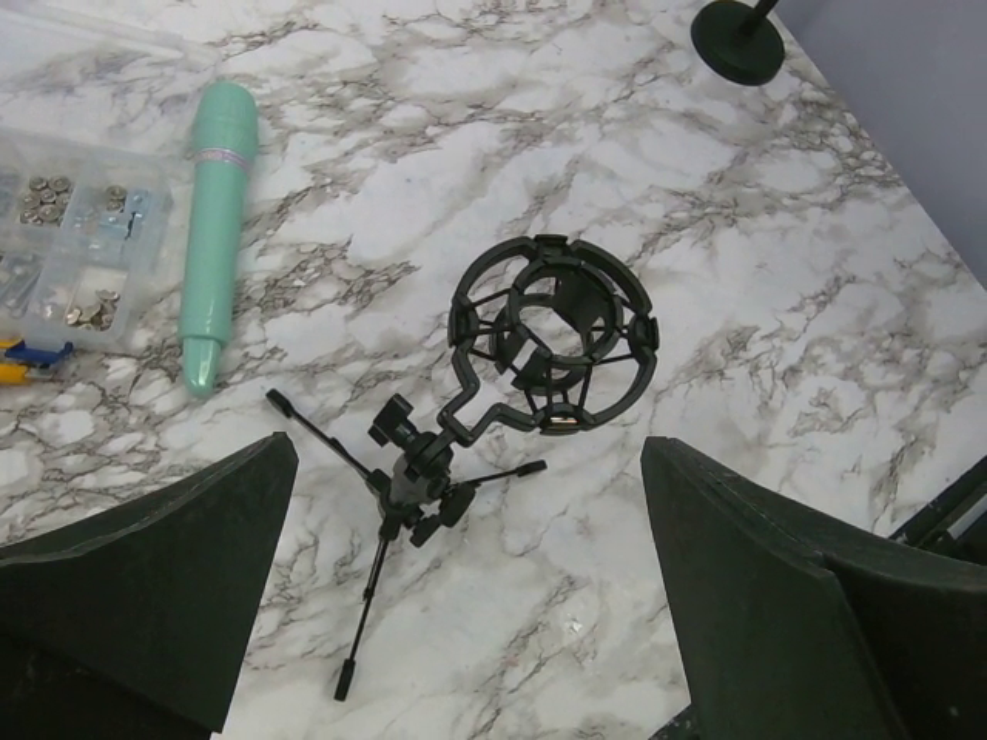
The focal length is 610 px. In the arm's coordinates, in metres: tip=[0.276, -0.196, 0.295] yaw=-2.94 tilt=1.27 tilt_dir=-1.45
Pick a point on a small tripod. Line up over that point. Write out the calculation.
Small tripod: at (420, 481)
Spot straight below the gripper: (389, 553)
Offset right in the image ≈ 0.001 m
Offset up in the image ≈ 0.015 m
Image right, in the arm's axes = (cos(yaw), sin(yaw)) = (cos(-2.94), sin(-2.94)) = (-0.980, -0.200)
Image up, in the arm's axes = (-sin(yaw), cos(yaw)) = (0.200, -0.980)
Move = offset right × image right + offset up × image up = 0.001 × (-0.980, -0.200) + 0.015 × (0.200, -0.980) = (0.002, -0.015) m
Goal = tip + move = (0.276, -0.196) + (0.002, -0.015) = (0.278, -0.211) m
Distance to move = √(0.002² + (-0.015)²) = 0.015 m
Lined up before moving (within 0.02 m)? 0.015 < 0.02, so yes
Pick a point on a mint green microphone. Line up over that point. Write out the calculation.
Mint green microphone: at (224, 131)
Spot straight below the gripper: (389, 553)
Offset right in the image ≈ -0.136 m
Offset up in the image ≈ 0.287 m
Image right, in the arm's axes = (cos(yaw), sin(yaw)) = (cos(-2.94), sin(-2.94)) = (-0.980, -0.200)
Image up, in the arm's axes = (-sin(yaw), cos(yaw)) = (0.200, -0.980)
Move = offset right × image right + offset up × image up = -0.136 × (-0.980, -0.200) + 0.287 × (0.200, -0.980) = (0.191, -0.254) m
Goal = tip + move = (0.276, -0.196) + (0.191, -0.254) = (0.467, -0.450) m
Distance to move = √(0.191² + (-0.254)²) = 0.318 m
Lined up before moving (within 0.02 m)? 0.318 ≥ 0.02, so no
